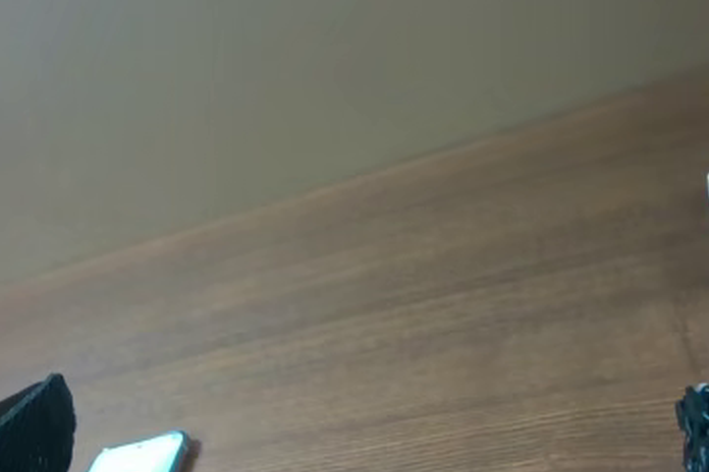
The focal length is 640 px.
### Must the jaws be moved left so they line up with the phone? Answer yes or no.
Yes.

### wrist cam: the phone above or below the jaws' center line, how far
Down 0.240 m.

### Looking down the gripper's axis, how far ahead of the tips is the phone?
Approx. 0.198 m.

